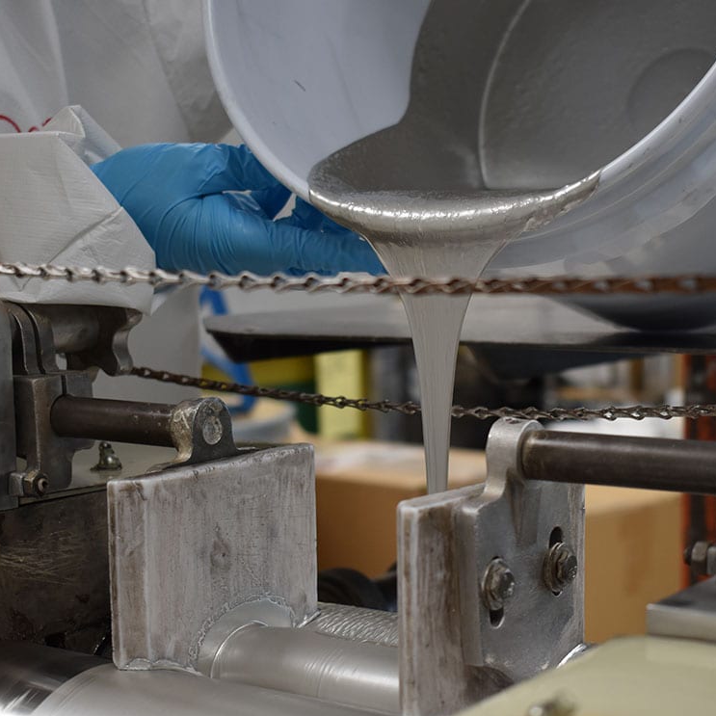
For this image, determine the depth of the metal chain @ [416, 408]. I need it in cm. I'd say 99.2 cm.
For this image, determine the depth of the blue nitrile glove. I need it in cm. I'd say 106.0 cm.
For this image, determine the depth of the cardboard box @ [612, 528]. I need it in cm. I'd say 132.4 cm.
For this image, determine the depth of the spot at [320, 119]. I need it in cm. I'd say 104.3 cm.
